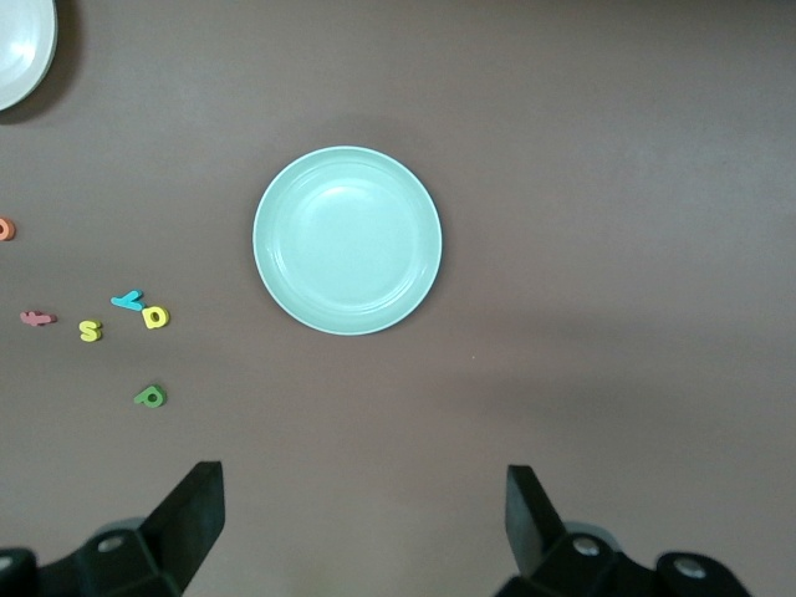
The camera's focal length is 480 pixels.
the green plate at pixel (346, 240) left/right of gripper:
Left
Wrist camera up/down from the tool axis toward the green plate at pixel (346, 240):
Up
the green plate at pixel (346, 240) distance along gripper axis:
0.376 m
